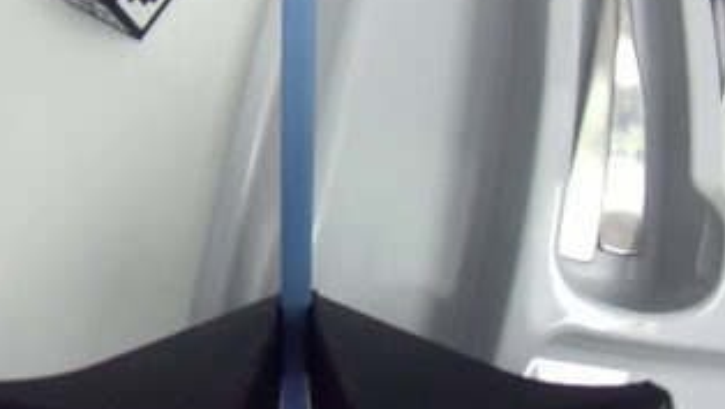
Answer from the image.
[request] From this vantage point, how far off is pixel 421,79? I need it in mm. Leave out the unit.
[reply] 194
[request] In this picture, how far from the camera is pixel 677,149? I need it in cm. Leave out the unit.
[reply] 16.5
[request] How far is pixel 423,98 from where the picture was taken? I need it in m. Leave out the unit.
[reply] 0.192
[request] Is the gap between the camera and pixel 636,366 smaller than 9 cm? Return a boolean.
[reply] False
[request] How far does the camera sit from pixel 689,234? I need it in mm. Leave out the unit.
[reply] 148
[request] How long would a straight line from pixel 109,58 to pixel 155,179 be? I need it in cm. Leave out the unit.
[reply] 6.5
